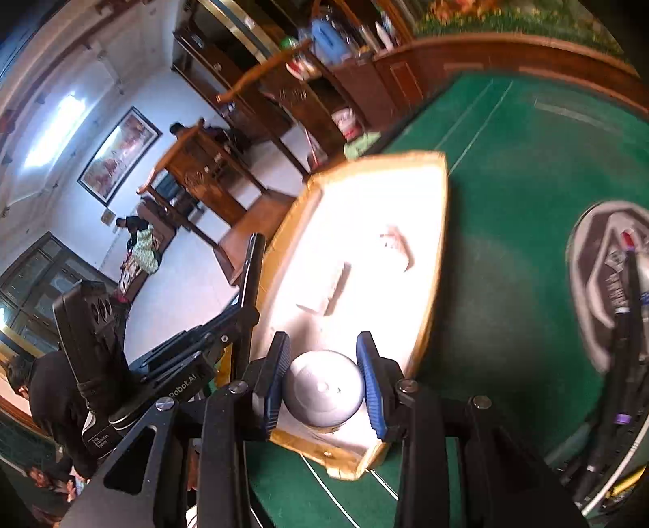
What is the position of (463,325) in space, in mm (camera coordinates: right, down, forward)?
(107, 40, 166)

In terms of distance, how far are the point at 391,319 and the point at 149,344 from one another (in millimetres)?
3167

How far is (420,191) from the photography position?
21.5 cm

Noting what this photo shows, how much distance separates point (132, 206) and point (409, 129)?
16.488ft

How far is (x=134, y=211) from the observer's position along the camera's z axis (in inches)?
141.32

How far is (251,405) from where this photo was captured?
7.7 cm

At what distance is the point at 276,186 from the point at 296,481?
8.203 ft

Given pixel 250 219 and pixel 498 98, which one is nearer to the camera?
pixel 498 98

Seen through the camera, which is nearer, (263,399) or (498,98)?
(263,399)

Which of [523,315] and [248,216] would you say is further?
[248,216]

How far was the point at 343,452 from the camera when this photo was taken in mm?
152

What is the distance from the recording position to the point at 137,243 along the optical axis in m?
3.328

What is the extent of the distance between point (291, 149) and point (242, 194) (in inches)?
32.87

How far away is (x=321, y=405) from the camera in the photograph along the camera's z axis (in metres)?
0.091

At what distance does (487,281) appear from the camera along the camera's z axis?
0.170 meters

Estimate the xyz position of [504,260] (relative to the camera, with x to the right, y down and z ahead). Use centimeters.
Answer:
(15.2, -1.1, 16.8)

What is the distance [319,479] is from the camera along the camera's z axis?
15.5cm

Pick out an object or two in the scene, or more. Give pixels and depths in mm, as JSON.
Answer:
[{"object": "rounded grey container", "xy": [323, 388], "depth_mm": 94}]
